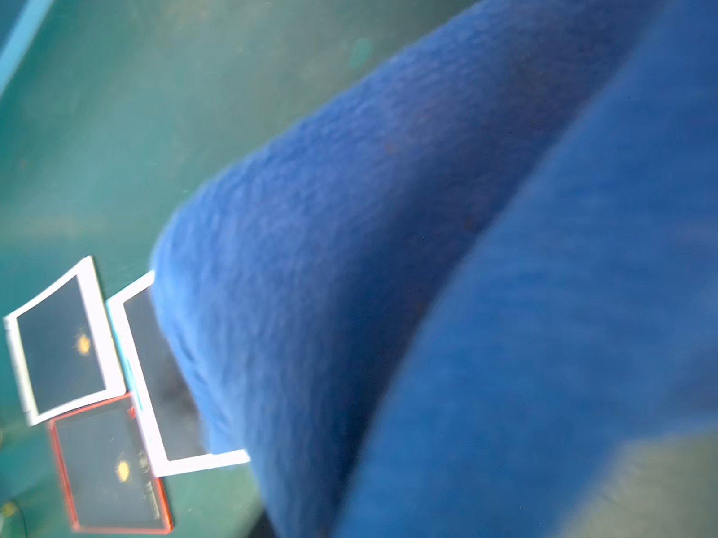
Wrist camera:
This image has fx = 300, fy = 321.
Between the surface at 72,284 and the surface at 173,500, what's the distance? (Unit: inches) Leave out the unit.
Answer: 10.6
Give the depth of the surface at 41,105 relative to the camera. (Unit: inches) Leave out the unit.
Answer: 14.3
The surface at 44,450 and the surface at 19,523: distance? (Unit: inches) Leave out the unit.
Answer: 7.0
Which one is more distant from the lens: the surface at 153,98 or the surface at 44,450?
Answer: surface at 44,450
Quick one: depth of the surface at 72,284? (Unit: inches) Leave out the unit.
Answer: 14.3
